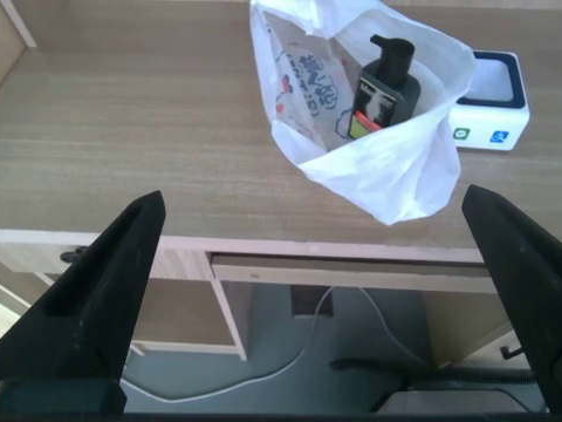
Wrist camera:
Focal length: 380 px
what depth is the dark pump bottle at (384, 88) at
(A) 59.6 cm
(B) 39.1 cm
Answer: B
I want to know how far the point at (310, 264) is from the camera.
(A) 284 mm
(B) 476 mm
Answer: B
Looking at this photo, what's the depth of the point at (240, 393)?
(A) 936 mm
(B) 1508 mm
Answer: A
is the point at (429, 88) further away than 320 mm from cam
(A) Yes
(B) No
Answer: A
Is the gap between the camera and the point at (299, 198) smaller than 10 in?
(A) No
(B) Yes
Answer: A
